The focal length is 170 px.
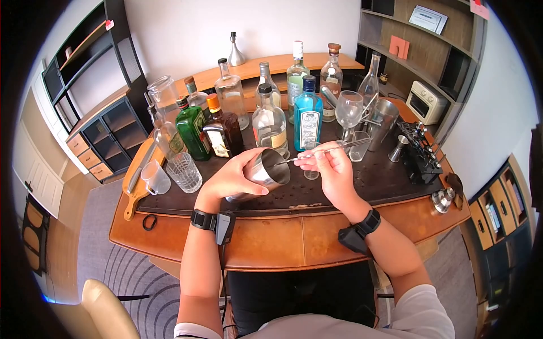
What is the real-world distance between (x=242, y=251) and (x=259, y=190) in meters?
0.159

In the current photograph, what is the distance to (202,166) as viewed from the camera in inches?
21.34

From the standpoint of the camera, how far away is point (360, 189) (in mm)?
453

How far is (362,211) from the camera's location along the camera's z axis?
0.296 meters

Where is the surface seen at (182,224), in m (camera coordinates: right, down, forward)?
(-0.263, 0.154, 0.410)

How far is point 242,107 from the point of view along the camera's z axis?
0.573 m

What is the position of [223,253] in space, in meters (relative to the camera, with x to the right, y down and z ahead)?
(-0.117, 0.180, 0.325)

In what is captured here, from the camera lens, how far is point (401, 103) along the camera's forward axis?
71.6 cm

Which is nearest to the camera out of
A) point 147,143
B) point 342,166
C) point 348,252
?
point 342,166

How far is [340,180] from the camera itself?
290 millimetres

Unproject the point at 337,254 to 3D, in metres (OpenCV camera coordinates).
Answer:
(0.134, 0.196, 0.344)

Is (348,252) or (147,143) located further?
(147,143)

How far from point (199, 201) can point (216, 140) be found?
8.53 inches

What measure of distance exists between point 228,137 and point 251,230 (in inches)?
10.25

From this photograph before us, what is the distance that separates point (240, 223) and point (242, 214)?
0.028 metres

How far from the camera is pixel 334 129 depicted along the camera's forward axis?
0.599m

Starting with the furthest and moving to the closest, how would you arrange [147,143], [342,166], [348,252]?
[147,143] > [348,252] > [342,166]

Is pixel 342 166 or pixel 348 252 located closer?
pixel 342 166

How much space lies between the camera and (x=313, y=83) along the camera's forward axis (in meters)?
0.389

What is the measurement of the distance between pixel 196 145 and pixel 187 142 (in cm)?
3.0

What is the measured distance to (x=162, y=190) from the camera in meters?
0.469

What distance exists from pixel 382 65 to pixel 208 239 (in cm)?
205.4
